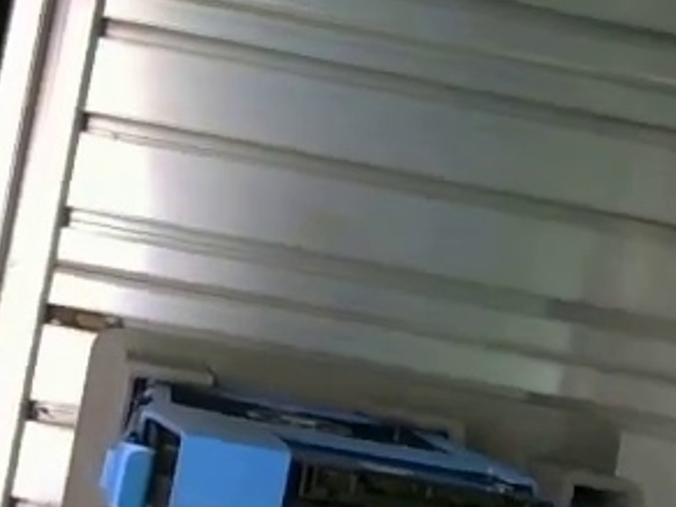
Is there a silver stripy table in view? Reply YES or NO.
YES
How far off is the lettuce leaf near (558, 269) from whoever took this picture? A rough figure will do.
This image doesn't seem to have a lettuce leaf in it.
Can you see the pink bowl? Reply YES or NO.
NO
